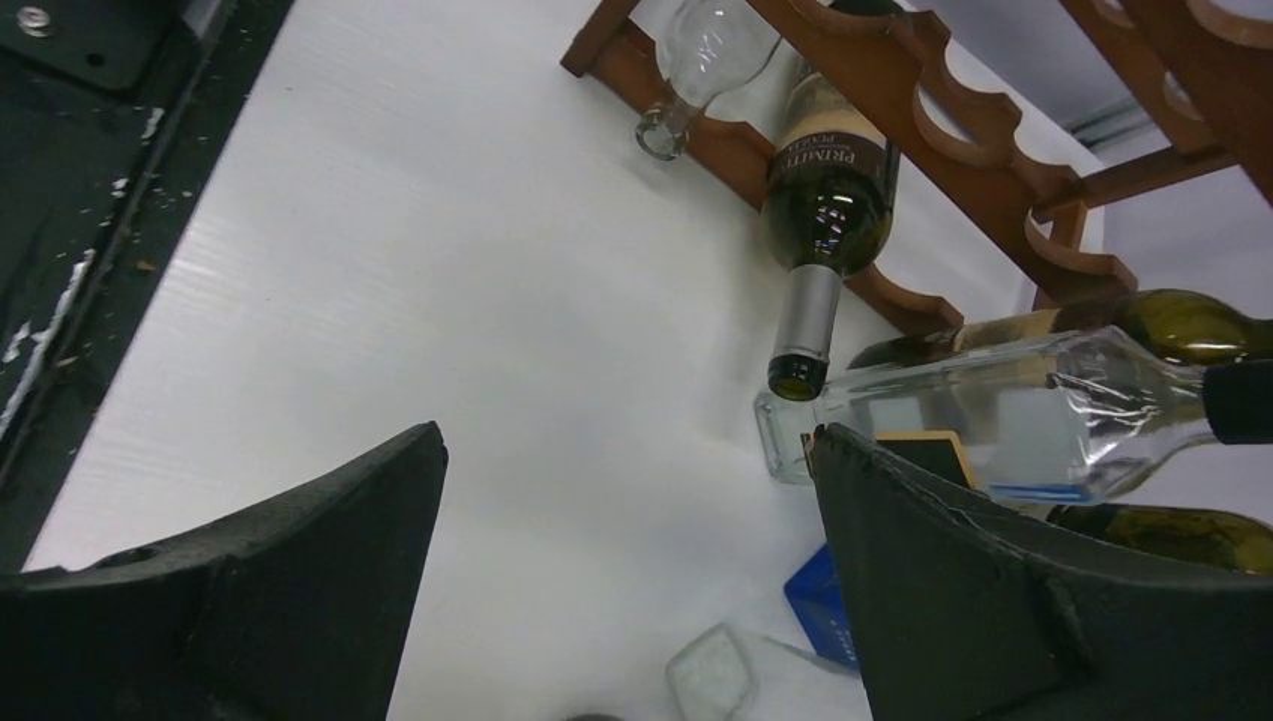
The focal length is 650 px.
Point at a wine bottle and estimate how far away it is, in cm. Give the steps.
Pixel: (833, 168)
Endpoints: (763, 225), (883, 246)
Span in the image = √((883 − 763)² + (246 − 225)²) = 122 px
Real span ≈ 6.8 cm
Distance = focal length × real span ÷ span in the image = 650 × 6.8 ÷ 122 = 36.2 cm
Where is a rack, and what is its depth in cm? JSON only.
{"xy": [1155, 36], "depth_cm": 24.2}
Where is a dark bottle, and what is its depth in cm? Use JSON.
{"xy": [1177, 322], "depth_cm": 29.4}
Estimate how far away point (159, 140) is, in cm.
28.4
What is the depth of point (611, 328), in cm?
37.6
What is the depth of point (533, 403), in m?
0.347
